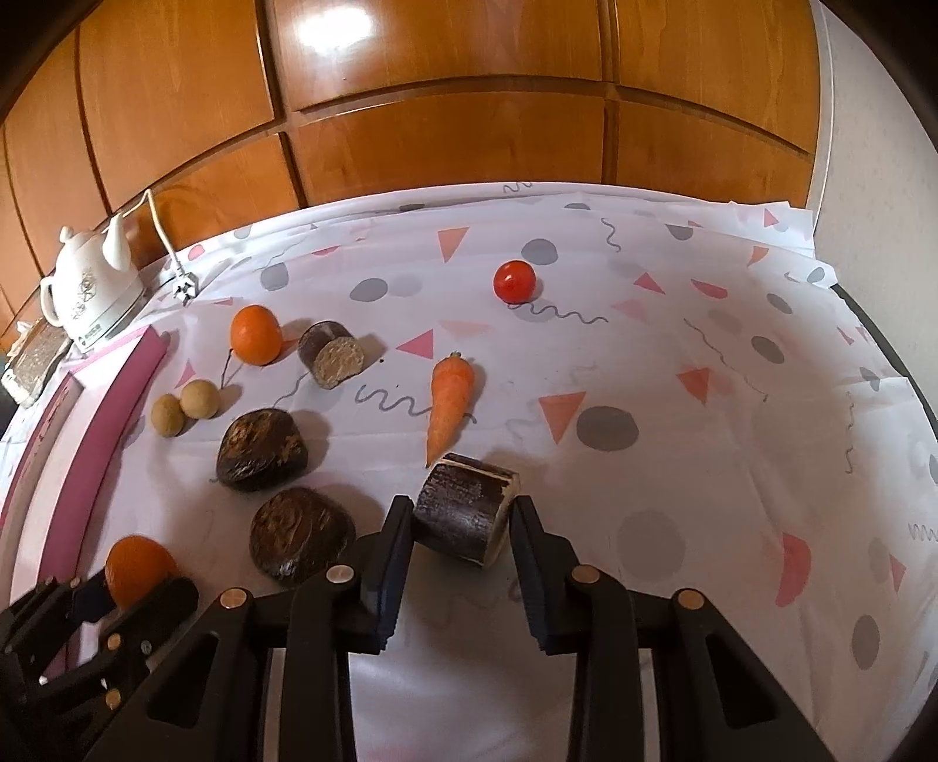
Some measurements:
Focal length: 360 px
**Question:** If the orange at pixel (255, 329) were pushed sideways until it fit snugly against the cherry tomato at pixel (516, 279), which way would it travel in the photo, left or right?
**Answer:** Right.

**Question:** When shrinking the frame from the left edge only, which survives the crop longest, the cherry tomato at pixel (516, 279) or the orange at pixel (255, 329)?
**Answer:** The cherry tomato.

